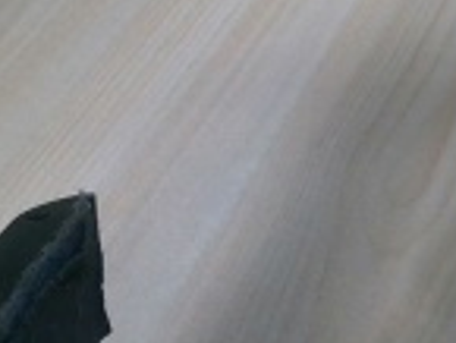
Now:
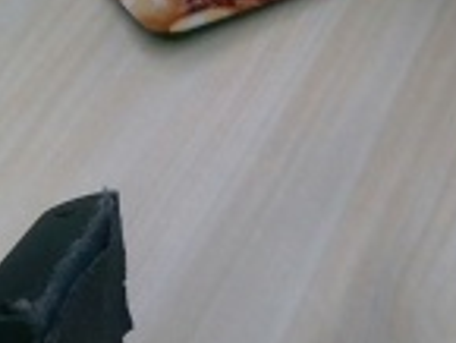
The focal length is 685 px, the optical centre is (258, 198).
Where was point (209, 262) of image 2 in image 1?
[164, 142]
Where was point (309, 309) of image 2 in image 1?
[261, 183]
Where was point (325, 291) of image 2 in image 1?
[278, 166]
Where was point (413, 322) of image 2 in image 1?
[365, 193]
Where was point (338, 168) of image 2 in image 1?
[299, 55]
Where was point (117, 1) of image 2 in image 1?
out of view
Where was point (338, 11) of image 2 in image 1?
out of view
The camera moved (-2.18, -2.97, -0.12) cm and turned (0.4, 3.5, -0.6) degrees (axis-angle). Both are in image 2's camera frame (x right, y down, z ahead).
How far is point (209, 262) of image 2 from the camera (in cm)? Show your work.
Same point in image 1: (164, 142)
Lens distortion: small
Corrected for the turn = (164, 142) rotated by (-0.4, -3.5, 0.6) degrees = (122, 145)
Shift in y = 145 - 262 = -117 px
Pixels from centre = 145 - 198 = -53 px
Depth = (focal length * move down - pixels from centre * move ahead) / shift = (685 * (-2.97) - (-53) * (-0.12)) / (-117) = (-2034.45 - 6.36) / (-117) = -2040.81 / (-117) = 17.4 cm
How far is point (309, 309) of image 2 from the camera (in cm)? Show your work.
Same point in image 1: (261, 183)
Lens distortion: small
Corrected for the turn = (261, 183) rotated by (-0.4, -3.5, 0.6) degrees = (219, 188)
Shift in y = 188 - 309 = -121 px
Pixels from centre = 188 - 198 = -10 px
Depth = (focal length * move down - pixels from centre * move ahead) / shift = (685 * (-2.97) - (-10) * (-0.12)) / (-121) = (-2034.45 - 1.2) / (-121) = -2035.65 / (-121) = 16.8 cm
